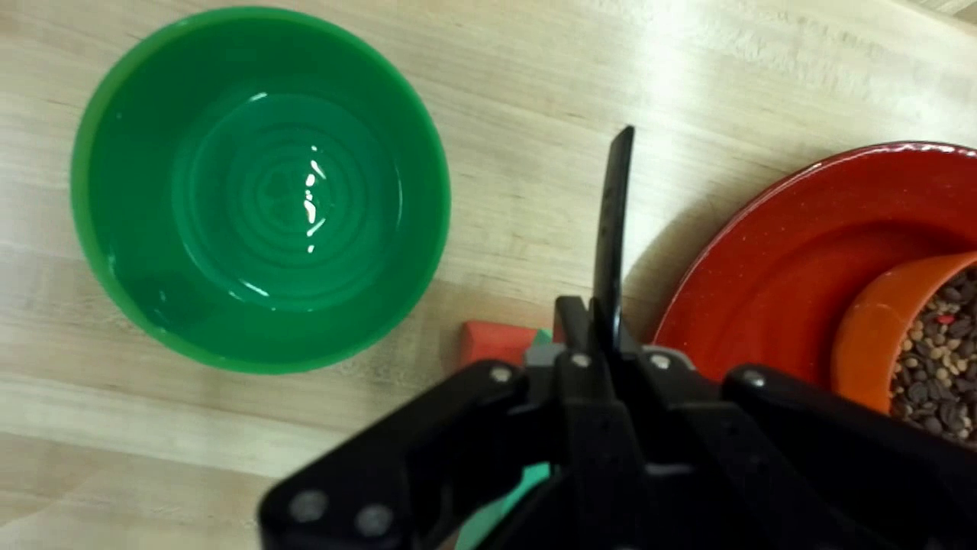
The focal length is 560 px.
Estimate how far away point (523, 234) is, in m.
0.258
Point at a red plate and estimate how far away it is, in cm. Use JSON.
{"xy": [762, 236], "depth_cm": 25.0}
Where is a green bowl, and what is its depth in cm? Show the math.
Pixel: (264, 363)
Edge pixels: (71, 190), (449, 190)
Apparent span = 449 − 71 = 378 px
Actual span ≈ 12.1 cm
Depth = focal length × actual span / apparent span = 560 × 12.1 / 378 = 17.9 cm
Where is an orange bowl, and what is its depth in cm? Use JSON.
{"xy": [859, 358], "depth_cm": 25.0}
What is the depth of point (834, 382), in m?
0.269
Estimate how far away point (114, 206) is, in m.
0.195
